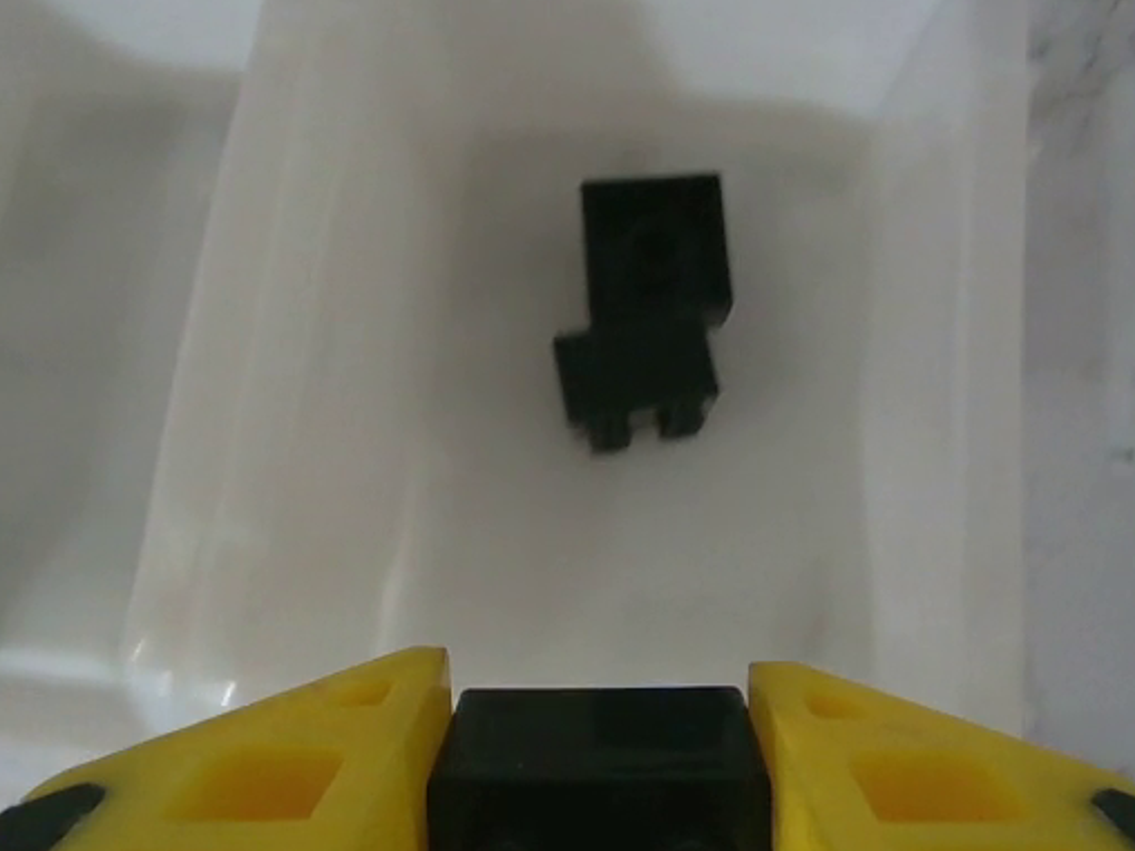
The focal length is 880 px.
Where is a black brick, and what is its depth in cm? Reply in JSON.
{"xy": [593, 787], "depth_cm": 7.3}
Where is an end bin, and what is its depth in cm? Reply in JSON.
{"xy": [955, 269], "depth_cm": 14.4}
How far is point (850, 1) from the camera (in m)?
0.164
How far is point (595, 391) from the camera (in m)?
0.180
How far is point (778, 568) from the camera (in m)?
0.201
